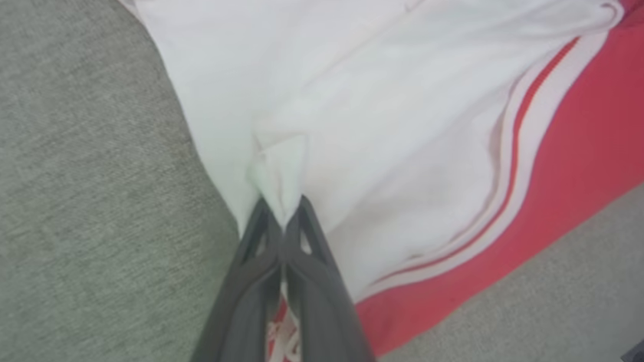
The surface at (x=602, y=284) sits 16.9 cm from the camera.
Measured from the camera, the surface at (x=208, y=139) is 12.7 cm away.
The camera sees the surface at (x=188, y=284) at a depth of 12.6 cm.
Relative to the camera, the surface at (x=508, y=17) sits at a depth of 13.9 cm.
The surface at (x=303, y=75) and the surface at (x=602, y=284) are 15.8 cm apart.
Along the camera's viewing axis, the surface at (x=142, y=166) is 12.4 cm out.
